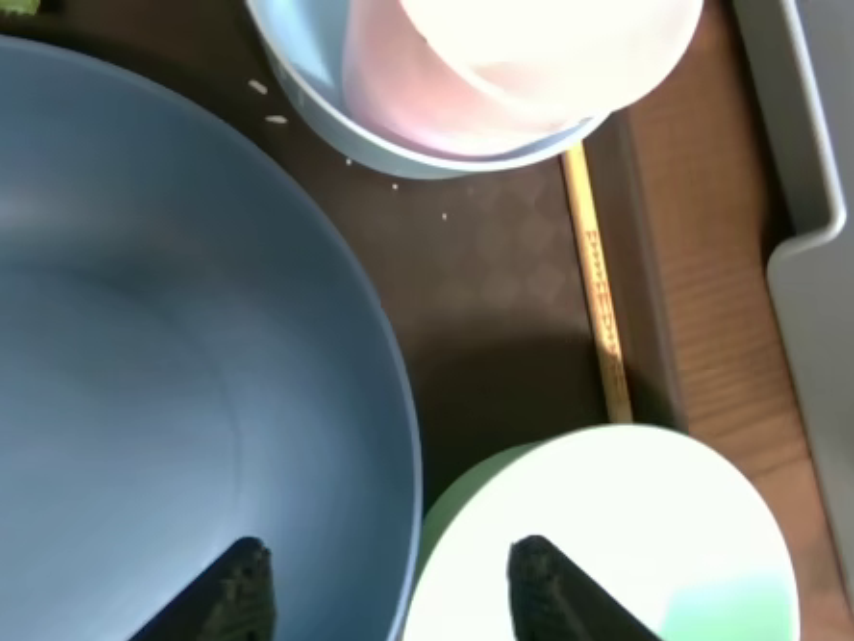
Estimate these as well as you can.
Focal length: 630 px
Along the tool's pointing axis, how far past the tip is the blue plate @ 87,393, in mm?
85
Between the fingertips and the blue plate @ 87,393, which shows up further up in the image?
the blue plate @ 87,393
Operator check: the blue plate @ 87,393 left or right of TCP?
left
